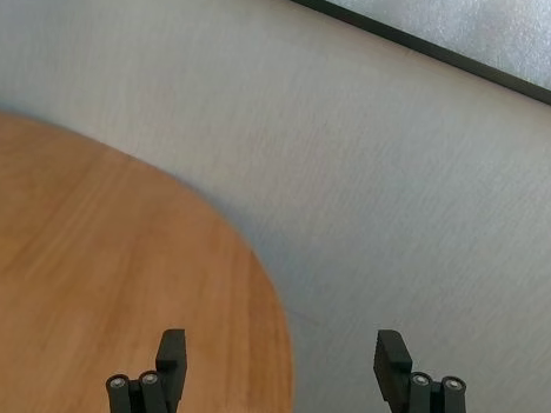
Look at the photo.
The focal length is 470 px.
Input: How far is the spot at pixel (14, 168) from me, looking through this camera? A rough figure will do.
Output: 0.46 meters
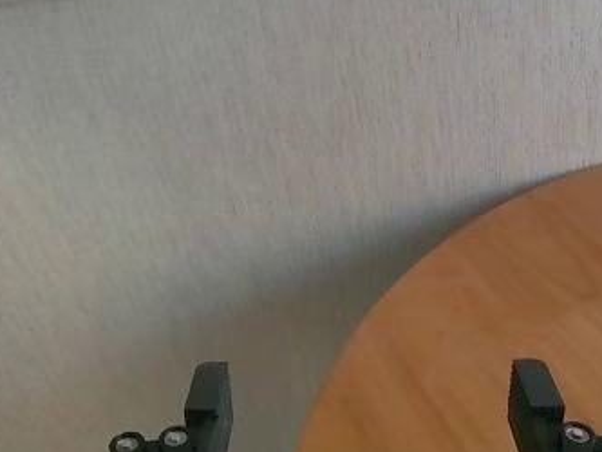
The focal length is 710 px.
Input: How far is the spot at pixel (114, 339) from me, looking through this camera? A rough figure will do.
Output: 0.57 meters
